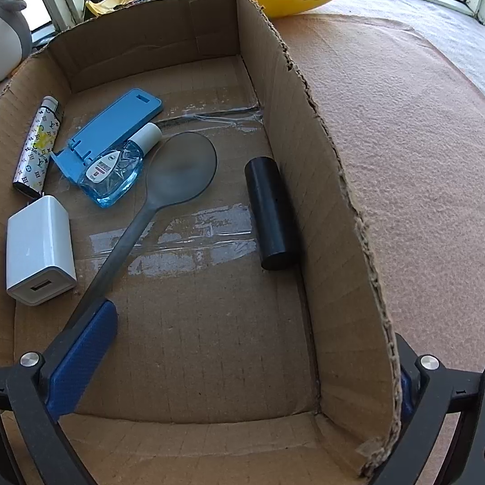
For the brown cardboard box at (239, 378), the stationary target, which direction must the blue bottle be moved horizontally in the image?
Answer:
right
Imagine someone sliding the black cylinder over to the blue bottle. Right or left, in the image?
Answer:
left
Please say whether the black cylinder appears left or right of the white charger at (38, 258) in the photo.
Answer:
right
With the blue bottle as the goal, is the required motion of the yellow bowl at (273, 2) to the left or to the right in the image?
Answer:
left
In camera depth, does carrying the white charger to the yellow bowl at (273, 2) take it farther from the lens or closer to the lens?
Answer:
farther
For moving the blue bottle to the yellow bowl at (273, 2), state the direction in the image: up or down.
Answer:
up
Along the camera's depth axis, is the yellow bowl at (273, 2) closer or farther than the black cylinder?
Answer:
farther
